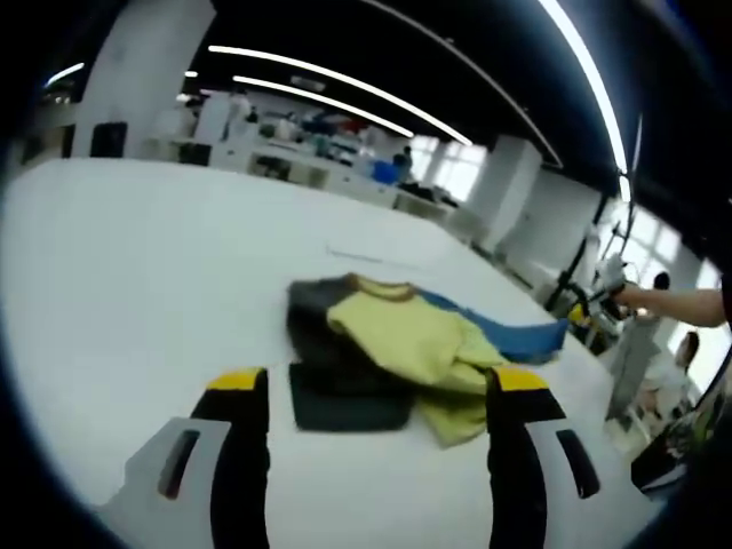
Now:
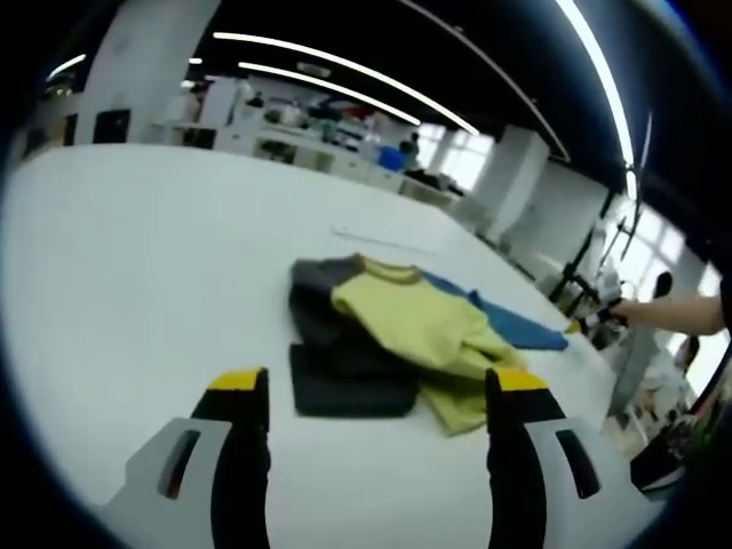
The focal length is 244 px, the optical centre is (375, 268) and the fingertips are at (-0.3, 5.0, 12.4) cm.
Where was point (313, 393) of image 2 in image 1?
[311, 410]
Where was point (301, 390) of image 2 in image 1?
[300, 407]
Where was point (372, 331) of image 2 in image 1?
[367, 349]
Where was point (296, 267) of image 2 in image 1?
[293, 288]
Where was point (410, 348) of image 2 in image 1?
[403, 365]
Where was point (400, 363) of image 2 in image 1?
[394, 380]
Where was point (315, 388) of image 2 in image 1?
[313, 404]
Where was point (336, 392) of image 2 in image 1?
[334, 408]
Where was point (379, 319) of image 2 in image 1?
[373, 338]
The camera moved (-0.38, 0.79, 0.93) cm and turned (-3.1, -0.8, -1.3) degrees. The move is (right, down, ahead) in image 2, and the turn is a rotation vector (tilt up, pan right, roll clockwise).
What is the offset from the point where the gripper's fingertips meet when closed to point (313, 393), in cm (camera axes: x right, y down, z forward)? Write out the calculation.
Match in image 1: (311, 410)
Lens distortion: too large to triangulate
Depth by eye ≈ 16.8 cm
Right of the camera ≈ -4.8 cm
Down from the camera ≈ 9.8 cm
Offset = (right, down, depth) − fingertips = (-4.8, 9.8, 16.8) − (-0.3, 5.0, 12.4) = (-4.5, 4.8, 4.4) cm
Between the fingers? no
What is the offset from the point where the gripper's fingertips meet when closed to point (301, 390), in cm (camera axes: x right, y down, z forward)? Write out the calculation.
Match in image 1: (300, 407)
Lens distortion: too large to triangulate
Depth by eye ≈ 16.7 cm
Right of the camera ≈ -5.8 cm
Down from the camera ≈ 9.6 cm
Offset = (right, down, depth) − fingertips = (-5.8, 9.6, 16.7) − (-0.3, 5.0, 12.4) = (-5.5, 4.6, 4.3) cm
Between the fingers? no
